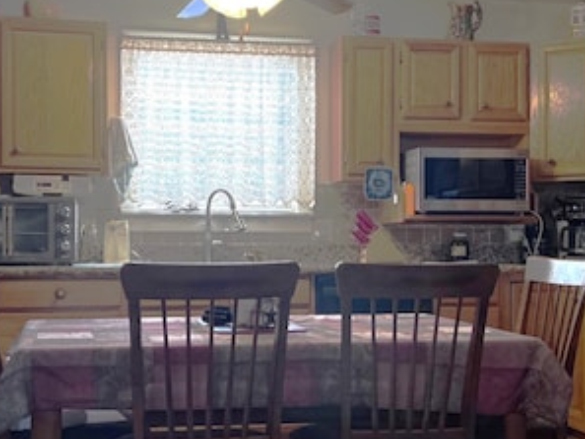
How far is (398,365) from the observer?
8.17ft

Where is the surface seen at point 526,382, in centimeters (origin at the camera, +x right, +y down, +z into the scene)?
(65, 45, 261)

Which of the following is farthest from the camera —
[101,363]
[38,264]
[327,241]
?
[327,241]

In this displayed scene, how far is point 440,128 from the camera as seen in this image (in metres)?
5.15

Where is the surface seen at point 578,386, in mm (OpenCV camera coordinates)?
(1401, 821, 4613)

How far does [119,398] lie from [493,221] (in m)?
3.31

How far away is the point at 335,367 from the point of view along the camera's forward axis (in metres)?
2.47

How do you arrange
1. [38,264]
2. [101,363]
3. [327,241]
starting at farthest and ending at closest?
[327,241]
[38,264]
[101,363]

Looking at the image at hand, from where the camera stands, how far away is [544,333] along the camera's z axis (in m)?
3.26

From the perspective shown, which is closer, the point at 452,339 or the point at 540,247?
the point at 452,339

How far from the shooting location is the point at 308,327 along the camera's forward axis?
2893mm

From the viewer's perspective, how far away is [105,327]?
2.85 meters

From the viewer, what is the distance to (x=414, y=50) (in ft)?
16.8

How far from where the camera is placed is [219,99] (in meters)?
5.28

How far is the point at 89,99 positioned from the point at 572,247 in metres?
2.73

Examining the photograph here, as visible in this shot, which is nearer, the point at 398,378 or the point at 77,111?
the point at 398,378

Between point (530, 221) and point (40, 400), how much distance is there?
3591mm

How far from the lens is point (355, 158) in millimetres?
5104

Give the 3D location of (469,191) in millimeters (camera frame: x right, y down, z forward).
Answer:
(958, -149, 5086)

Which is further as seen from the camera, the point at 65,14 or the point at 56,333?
the point at 65,14

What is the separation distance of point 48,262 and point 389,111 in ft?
6.46

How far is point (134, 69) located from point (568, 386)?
3283 mm

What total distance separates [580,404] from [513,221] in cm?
112
